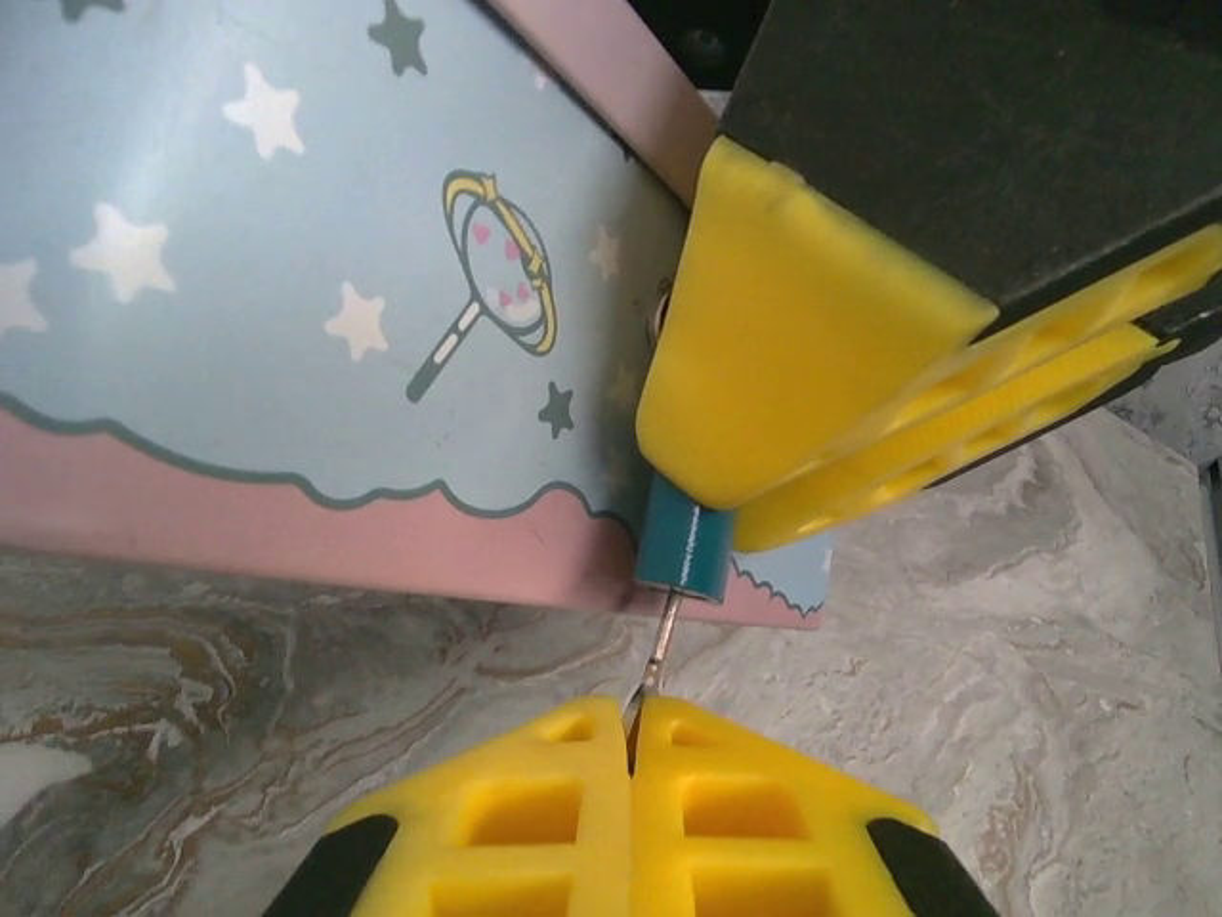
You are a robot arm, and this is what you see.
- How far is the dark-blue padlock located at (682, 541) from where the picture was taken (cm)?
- The depth is 9.1 cm.
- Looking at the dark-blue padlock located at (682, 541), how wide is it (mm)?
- Best guess: 12 mm.
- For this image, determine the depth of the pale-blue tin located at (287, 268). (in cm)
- Looks like 6.2 cm.
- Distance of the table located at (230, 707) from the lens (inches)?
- The depth is 7.3 in.
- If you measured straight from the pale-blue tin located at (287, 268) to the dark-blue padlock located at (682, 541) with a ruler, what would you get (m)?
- Looks like 0.053 m.
